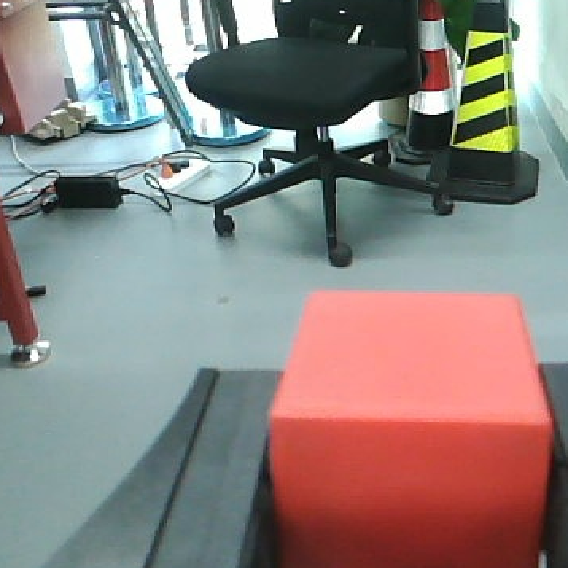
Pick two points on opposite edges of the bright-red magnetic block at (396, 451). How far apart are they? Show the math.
Actual size ~ 3.0 cm
Endpoints: (271, 451), (551, 451)
Apparent size = 551 - 271 = 280 px
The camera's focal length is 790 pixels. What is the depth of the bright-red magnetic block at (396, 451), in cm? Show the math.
Depth = focal length * actual size / apparent size = 790 * 3.0 / 280 = 8.5 cm
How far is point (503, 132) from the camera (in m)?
2.220
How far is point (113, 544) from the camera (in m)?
0.073
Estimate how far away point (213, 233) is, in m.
2.150
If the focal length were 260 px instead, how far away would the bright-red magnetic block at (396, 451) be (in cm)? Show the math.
Depth = focal length * actual size / apparent size = 260 * 3.0 / 280 = 2.8 cm
